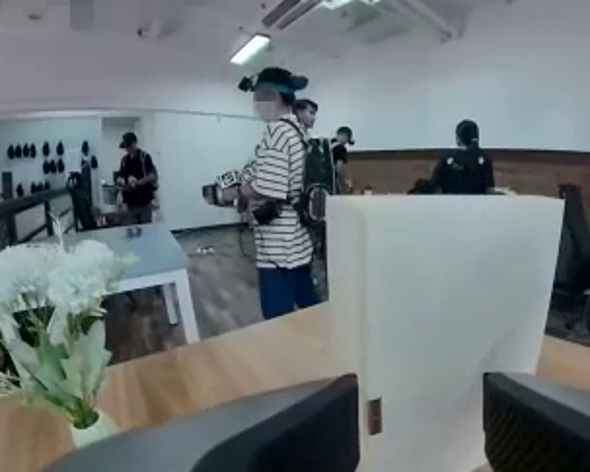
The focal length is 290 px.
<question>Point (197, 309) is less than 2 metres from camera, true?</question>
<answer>No</answer>
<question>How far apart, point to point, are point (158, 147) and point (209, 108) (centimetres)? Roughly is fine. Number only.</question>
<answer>113</answer>
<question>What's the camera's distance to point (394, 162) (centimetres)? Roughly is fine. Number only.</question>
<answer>381</answer>
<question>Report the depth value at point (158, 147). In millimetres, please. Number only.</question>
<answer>5304</answer>
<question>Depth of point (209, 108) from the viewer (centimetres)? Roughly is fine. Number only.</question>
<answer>548</answer>
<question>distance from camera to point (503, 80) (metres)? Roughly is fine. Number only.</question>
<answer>2.29</answer>
